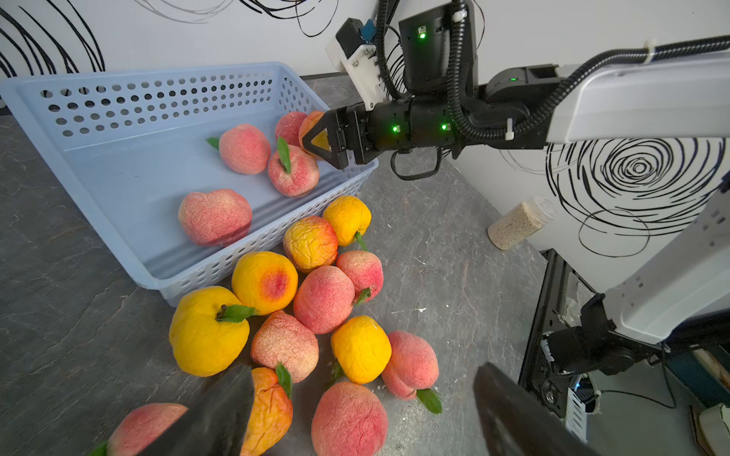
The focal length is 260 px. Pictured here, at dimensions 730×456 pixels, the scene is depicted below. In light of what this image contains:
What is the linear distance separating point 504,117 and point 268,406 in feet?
1.066

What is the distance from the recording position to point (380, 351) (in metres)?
0.276

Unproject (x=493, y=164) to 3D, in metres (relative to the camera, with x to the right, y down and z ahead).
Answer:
(0.355, -0.167, 0.695)

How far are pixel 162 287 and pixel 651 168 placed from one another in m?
0.829

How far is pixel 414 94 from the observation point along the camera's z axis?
0.278 m

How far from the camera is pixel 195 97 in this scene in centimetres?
38.0

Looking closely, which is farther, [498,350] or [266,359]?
[498,350]

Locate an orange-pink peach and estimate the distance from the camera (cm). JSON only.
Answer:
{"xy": [272, 410], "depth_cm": 22.1}

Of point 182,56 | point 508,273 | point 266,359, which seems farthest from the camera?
point 508,273

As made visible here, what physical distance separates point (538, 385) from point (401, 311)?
0.858 feet

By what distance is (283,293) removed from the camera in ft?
0.906

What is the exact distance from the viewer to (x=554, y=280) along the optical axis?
0.611m

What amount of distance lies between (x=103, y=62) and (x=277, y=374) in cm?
48.0

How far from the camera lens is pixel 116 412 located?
0.221 metres

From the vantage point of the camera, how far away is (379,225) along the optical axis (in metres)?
0.470

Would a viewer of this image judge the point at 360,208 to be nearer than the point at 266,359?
No

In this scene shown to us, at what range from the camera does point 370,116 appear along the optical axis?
1.051 ft

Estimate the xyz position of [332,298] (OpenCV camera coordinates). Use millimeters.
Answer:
(-33, 70, 280)
